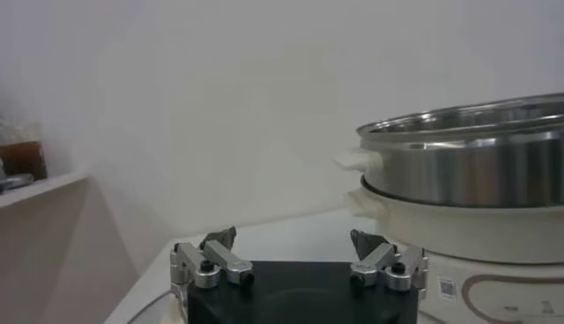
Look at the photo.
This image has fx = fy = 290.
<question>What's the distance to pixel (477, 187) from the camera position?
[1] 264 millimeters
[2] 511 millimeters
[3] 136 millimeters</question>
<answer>[1]</answer>
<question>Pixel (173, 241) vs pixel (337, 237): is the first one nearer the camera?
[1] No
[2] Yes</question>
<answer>[1]</answer>
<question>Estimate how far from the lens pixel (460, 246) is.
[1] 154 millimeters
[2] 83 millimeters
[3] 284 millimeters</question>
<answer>[3]</answer>
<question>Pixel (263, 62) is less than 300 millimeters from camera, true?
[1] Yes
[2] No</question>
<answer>[2]</answer>
